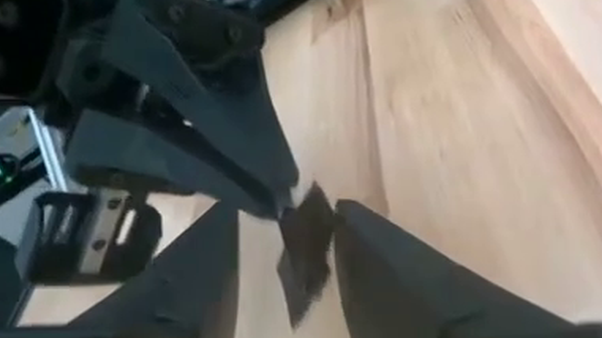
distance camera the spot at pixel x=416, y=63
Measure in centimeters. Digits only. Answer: 29.7
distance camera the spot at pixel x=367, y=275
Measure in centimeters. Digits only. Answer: 9.0
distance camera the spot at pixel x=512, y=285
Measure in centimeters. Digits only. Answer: 18.6
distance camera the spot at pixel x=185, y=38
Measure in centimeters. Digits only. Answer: 16.7
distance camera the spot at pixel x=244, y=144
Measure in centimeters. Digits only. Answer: 14.3
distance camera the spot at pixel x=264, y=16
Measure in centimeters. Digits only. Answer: 46.2
